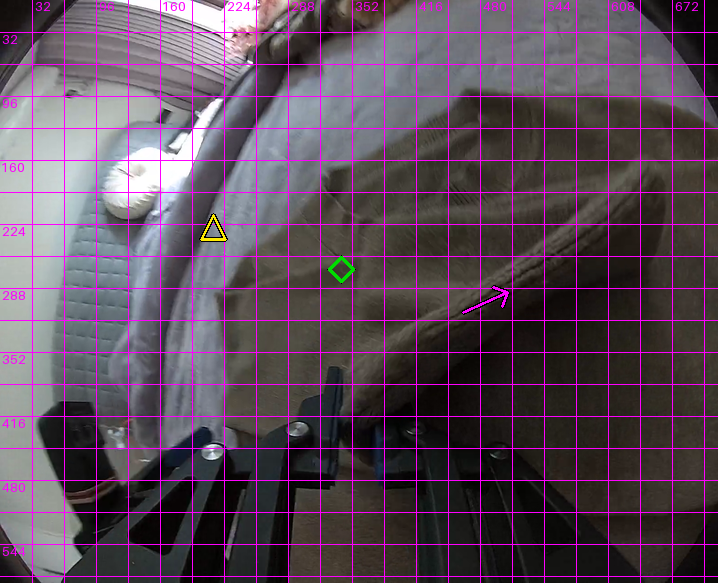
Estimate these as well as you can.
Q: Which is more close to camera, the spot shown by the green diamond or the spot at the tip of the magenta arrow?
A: spot at the tip of the magenta arrow
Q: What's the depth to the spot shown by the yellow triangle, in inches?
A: 15.1
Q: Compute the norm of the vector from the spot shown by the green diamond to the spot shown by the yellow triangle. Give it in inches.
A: 12.5
